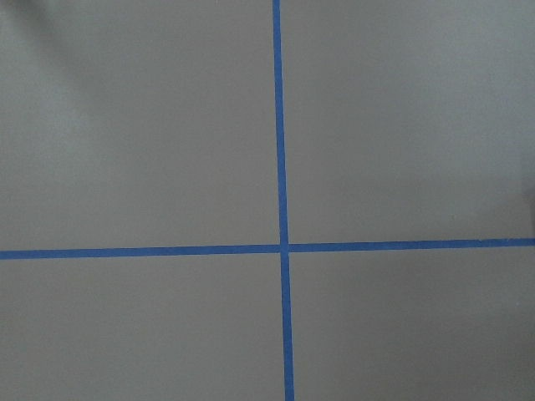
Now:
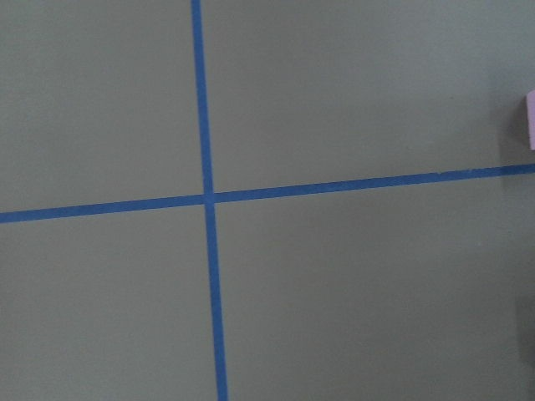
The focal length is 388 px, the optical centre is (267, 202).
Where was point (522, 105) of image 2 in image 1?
out of view
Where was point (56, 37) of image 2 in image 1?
out of view
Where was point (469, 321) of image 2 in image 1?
out of view
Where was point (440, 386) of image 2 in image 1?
out of view
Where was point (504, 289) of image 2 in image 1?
out of view
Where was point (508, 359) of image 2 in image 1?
out of view
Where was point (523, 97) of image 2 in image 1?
out of view
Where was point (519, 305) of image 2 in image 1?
out of view
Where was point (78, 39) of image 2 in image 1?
out of view
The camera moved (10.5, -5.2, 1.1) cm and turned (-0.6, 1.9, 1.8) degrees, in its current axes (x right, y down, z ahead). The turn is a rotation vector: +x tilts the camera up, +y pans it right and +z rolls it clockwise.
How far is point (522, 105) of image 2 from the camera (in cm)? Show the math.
Match in image 1: out of view, so can't triangulate
Estimated depth ≈ 40.8 cm
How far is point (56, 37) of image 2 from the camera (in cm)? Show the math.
Match in image 1: out of view, so can't triangulate
Estimated depth ≈ 38.9 cm
